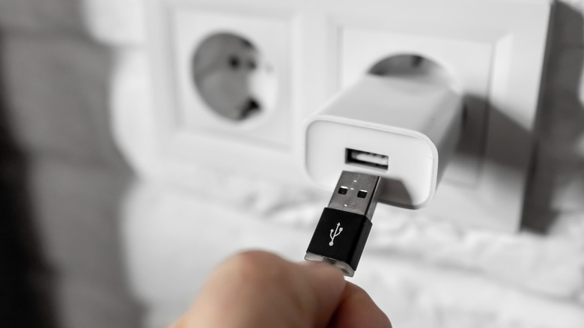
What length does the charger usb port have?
1.3cm

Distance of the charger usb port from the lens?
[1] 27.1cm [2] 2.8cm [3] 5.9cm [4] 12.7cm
[1]

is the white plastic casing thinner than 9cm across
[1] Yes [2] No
[1]

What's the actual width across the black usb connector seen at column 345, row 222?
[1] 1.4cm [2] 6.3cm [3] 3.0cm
[1]

